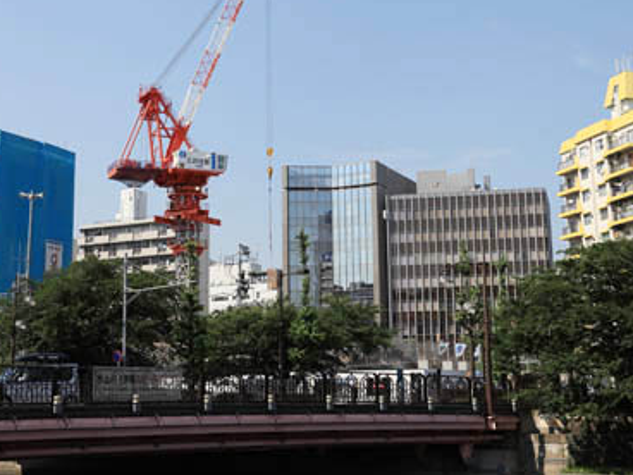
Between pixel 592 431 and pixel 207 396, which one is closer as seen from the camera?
pixel 207 396

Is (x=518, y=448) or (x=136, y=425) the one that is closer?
(x=136, y=425)

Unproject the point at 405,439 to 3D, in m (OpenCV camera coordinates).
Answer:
(3.87, 8.83, 40.74)

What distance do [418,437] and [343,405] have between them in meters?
4.54

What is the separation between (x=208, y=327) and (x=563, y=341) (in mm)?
31352

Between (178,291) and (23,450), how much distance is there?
140ft

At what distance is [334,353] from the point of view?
235 feet

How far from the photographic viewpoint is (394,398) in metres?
43.6

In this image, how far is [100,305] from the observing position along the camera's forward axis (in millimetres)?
65337

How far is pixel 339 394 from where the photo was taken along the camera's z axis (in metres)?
41.8

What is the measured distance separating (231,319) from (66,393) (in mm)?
36448

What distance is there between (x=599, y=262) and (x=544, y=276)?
3.43 meters

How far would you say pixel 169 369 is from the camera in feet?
140

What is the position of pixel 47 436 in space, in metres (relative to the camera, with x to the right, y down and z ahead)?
(-8.57, 6.32, 29.62)

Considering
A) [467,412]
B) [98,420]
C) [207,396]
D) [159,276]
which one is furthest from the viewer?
[159,276]

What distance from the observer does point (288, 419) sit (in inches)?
1448

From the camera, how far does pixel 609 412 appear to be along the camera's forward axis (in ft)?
143

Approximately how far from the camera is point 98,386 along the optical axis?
3369cm

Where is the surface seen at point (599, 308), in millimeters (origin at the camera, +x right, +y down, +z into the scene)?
(13430, 3385, 44134)

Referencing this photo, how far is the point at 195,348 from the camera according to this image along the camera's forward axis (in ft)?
204

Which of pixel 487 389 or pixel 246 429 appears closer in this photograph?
pixel 246 429

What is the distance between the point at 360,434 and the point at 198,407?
26.6 feet

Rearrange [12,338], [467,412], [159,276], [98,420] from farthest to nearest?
[159,276] → [12,338] → [467,412] → [98,420]
